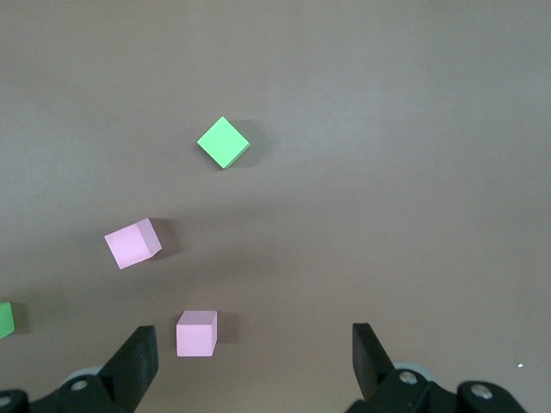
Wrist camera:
Taking horizontal pixel position as a number rising toward the right, does the pink block at 133,244 score higher than the green block at 222,142? no
If we keep only the pixel columns to the right of the pink block at 133,244's center, is the green block at 222,142's center kept? yes
Scanning the photo from top to bottom, do you reach the green block at 222,142 before the pink block at 133,244? yes
Scanning upward from the bottom edge of the image, which of the pink block at 133,244 or the green block at 222,142 do you hit first? the pink block
